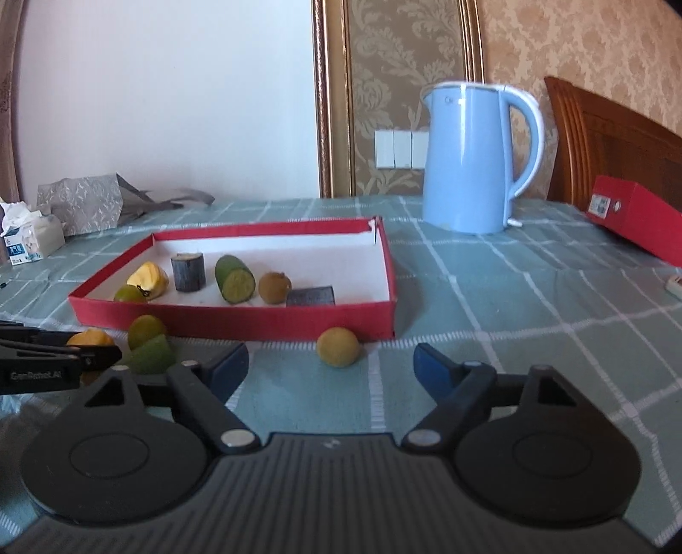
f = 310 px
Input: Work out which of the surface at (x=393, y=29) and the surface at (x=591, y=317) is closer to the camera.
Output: surface at (x=591, y=317)
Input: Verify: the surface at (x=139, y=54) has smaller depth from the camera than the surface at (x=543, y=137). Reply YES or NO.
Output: NO
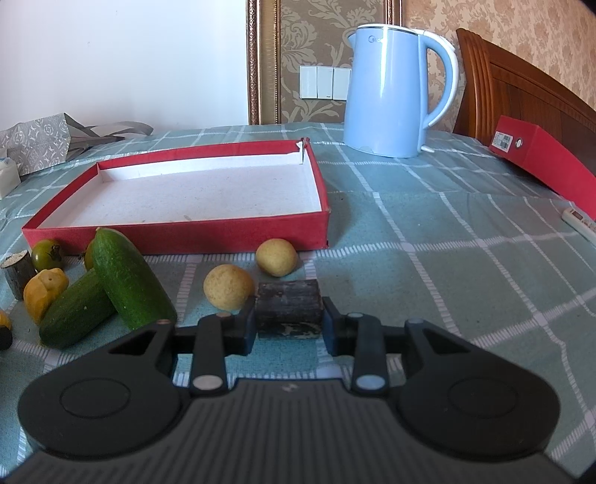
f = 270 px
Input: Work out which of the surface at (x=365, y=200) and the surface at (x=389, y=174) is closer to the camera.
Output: surface at (x=365, y=200)
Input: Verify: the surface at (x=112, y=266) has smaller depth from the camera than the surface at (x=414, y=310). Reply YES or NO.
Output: YES
